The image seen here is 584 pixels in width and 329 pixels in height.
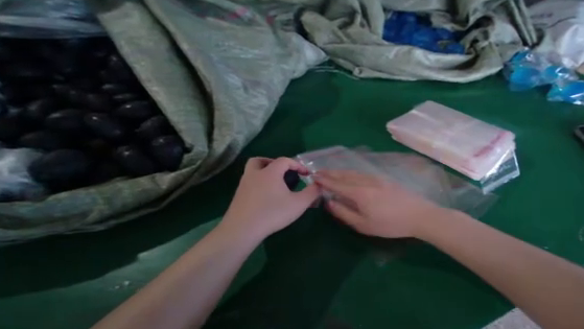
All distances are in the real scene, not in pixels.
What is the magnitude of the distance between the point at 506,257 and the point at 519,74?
23.45 inches

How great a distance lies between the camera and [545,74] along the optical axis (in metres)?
0.586

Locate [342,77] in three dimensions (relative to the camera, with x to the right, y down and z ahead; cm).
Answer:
(10.5, -22.8, 68.3)

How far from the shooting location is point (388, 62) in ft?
2.090

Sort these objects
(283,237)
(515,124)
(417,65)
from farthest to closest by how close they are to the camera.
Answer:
(417,65) > (515,124) > (283,237)

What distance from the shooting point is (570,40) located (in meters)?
0.789

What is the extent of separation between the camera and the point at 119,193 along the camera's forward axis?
15.70 inches

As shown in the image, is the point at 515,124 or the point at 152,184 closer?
the point at 152,184

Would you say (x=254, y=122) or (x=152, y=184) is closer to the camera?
(x=152, y=184)

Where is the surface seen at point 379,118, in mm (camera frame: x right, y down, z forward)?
(153, -108, 570)

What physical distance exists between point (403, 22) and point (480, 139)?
0.553m

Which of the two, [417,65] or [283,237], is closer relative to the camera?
[283,237]

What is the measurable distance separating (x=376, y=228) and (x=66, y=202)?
0.307 metres

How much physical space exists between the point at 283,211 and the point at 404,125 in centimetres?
25.6

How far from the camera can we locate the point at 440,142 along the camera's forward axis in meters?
0.422

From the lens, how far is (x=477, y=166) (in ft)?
1.286

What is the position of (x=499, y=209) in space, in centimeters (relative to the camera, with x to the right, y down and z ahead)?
(26.7, 7.3, 36.8)

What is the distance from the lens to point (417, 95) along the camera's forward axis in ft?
2.041

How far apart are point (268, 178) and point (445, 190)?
0.234m

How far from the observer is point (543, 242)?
12.40 inches

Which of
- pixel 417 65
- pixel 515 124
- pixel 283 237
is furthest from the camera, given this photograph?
pixel 417 65

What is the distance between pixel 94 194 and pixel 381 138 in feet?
1.234

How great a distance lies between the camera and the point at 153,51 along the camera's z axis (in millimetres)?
526
